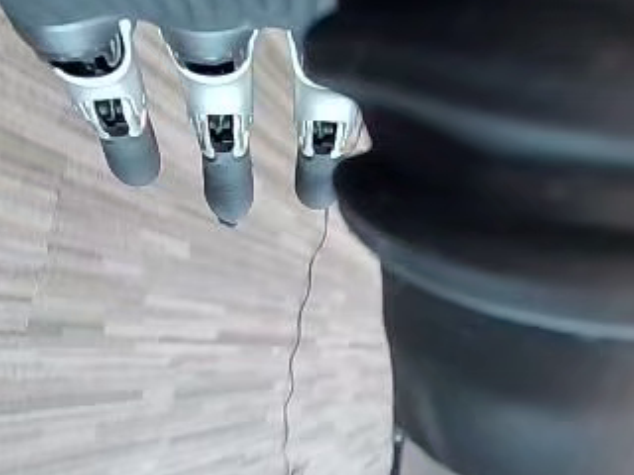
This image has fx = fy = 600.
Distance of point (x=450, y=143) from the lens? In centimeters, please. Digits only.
6.4
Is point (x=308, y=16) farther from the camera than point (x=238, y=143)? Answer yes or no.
No.
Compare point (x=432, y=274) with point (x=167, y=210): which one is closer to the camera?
point (x=432, y=274)
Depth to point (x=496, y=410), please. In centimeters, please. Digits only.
7.2
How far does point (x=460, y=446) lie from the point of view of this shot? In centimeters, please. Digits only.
7.8
